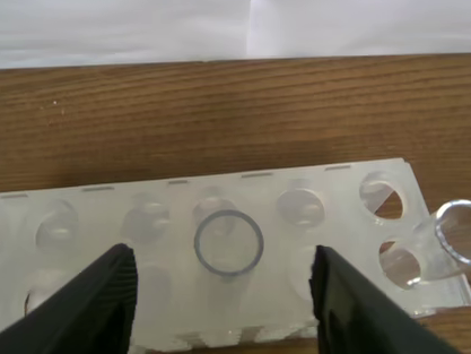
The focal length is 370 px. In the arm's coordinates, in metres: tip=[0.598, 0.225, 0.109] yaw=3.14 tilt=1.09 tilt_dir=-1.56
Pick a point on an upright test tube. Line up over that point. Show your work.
Upright test tube: at (229, 243)
Spot straight below the gripper: (225, 295)
Gap right in the picture ≈ 0.001 m
Gap up in the picture ≈ 0.017 m
Picture right, in the arm's axes = (cos(yaw), sin(yaw)) = (cos(3.14), sin(3.14)) = (-1.000, 0.002)
Picture up, in the arm's axes = (-sin(yaw), cos(yaw)) = (-0.002, -1.000)
Move = gap right × picture right + gap up × picture up = 0.001 × (-1.000, 0.002) + 0.017 × (-0.002, -1.000) = (-0.001, -0.017) m
New position = tip + move = (0.598, 0.225) + (-0.001, -0.017) = (0.597, 0.208) m
Length of the move = √((-0.001)² + (-0.017)²) = 0.017 m
Already lined up (within 0.02 m)? 0.017 < 0.02, so yes
